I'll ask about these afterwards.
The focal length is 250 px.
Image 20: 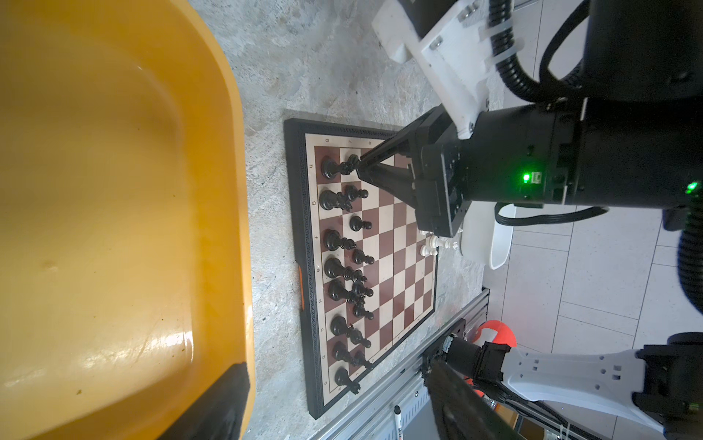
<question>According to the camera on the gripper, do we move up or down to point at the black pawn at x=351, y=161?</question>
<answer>Up.</answer>
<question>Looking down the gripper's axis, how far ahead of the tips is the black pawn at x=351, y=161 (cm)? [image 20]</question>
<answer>19 centimetres.</answer>
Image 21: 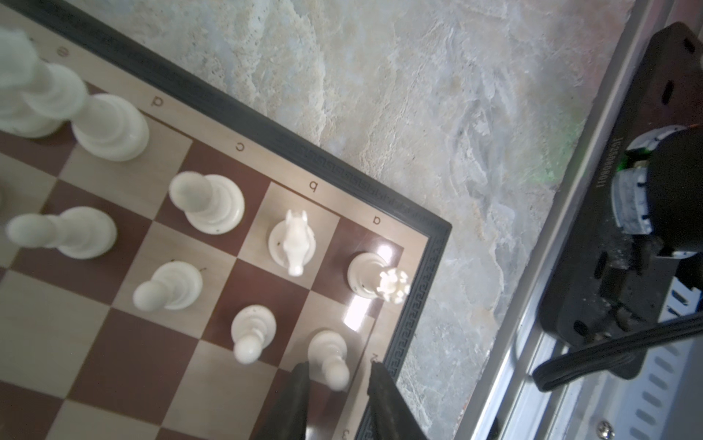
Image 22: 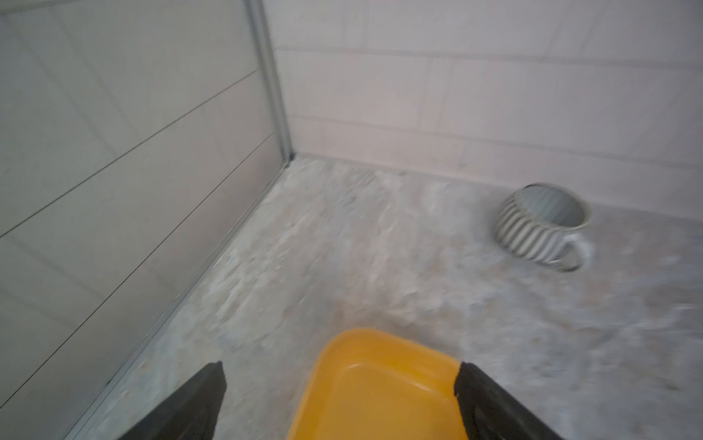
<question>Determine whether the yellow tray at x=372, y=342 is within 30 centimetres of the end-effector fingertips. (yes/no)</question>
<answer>Yes.</answer>
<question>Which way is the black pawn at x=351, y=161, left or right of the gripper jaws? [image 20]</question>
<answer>Right.</answer>
